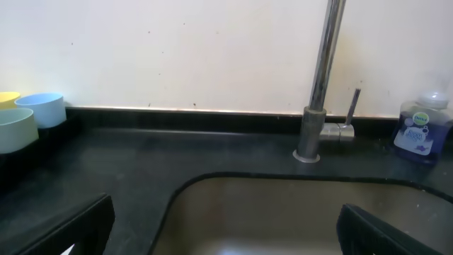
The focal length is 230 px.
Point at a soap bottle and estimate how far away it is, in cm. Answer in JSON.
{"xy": [425, 122], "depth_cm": 39.1}
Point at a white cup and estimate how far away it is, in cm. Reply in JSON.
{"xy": [18, 125], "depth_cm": 36.3}
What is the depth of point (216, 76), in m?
0.473
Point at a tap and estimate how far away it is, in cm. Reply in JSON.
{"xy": [316, 130], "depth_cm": 39.0}
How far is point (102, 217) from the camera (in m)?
0.090
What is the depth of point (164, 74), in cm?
47.8
